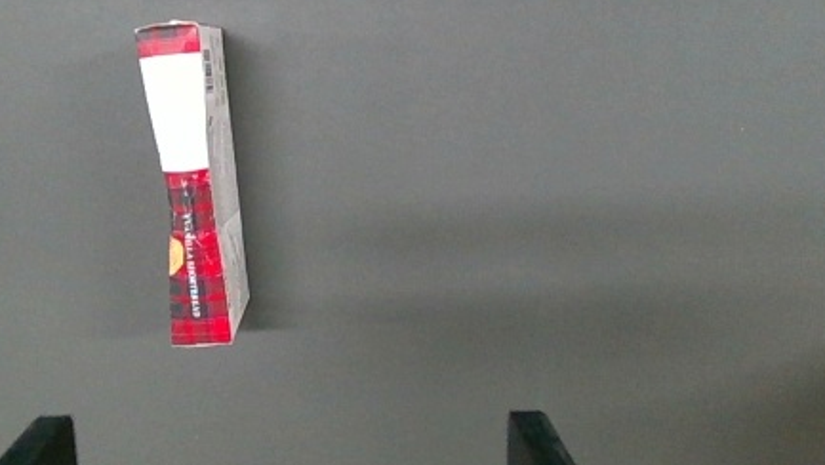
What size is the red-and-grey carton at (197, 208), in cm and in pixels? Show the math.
Physical size ≈ 21.0 cm
Edges: (177, 21), (213, 345)
Size in the image = √((213 - 177)² + (345 - 21)²) = 326 px
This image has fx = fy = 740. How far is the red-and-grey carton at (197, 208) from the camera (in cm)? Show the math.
Distance from the camera = focal length · physical size / size in the image = 740 · 21.0 / 326 = 47.7 cm
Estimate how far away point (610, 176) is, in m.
0.542
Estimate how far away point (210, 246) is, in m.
0.481
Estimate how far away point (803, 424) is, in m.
0.581
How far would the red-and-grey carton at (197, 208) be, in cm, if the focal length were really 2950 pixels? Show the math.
Distance from the camera = focal length · physical size / size in the image = 2950 · 21.0 / 326 = 190.0 cm
